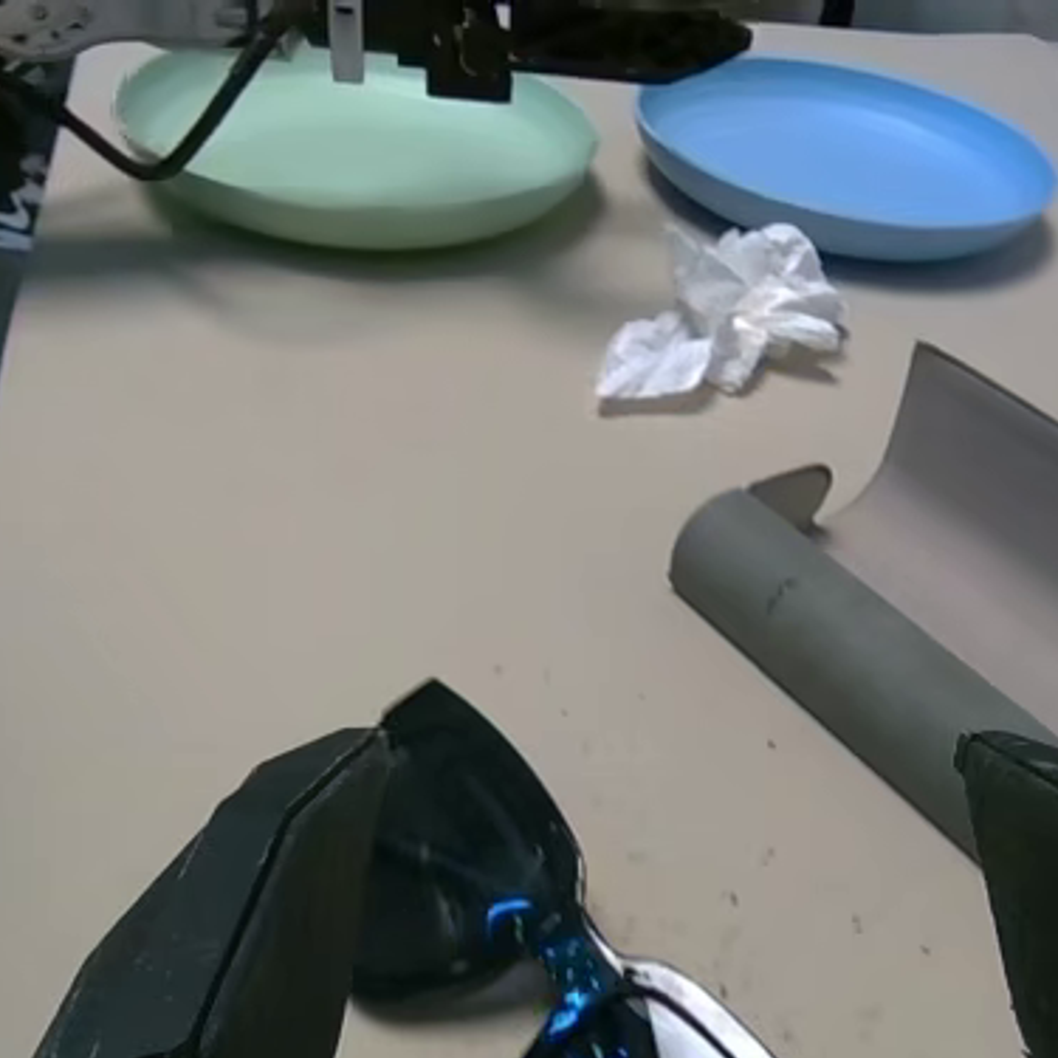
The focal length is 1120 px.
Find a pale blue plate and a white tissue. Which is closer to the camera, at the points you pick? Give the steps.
Pale blue plate: at (881, 167), depth ≈ 51.5 cm
White tissue: at (757, 297), depth ≈ 37.3 cm
Depths: 37.3 < 51.5
Answer: white tissue
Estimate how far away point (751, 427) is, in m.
0.35
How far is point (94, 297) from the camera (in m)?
0.35
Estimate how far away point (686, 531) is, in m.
0.28
